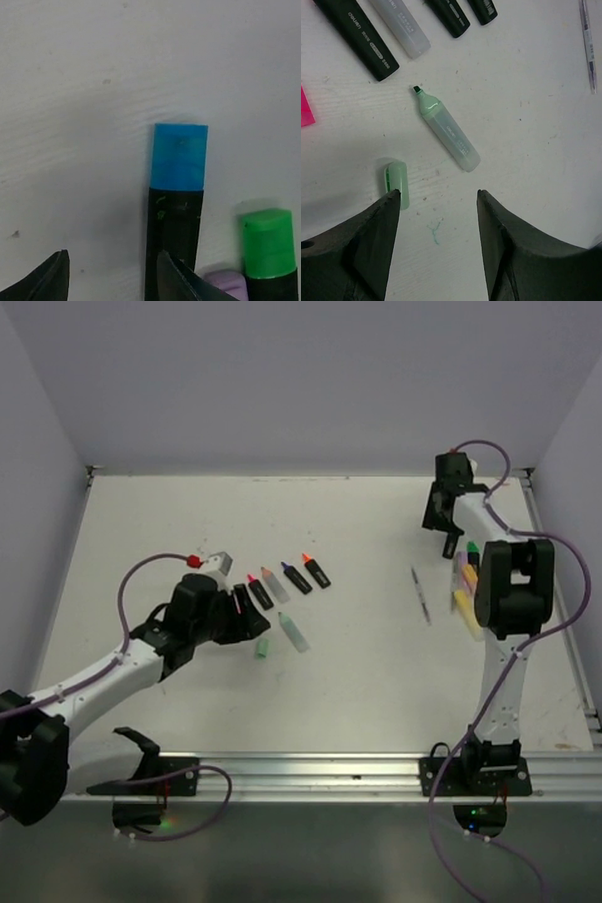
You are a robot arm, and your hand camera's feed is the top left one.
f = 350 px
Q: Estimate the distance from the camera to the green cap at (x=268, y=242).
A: 17.7 centimeters
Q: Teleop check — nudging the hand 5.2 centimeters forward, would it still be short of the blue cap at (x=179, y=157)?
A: no
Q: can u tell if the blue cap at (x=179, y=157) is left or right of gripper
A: right
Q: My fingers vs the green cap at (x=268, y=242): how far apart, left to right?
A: 8.0 centimeters right
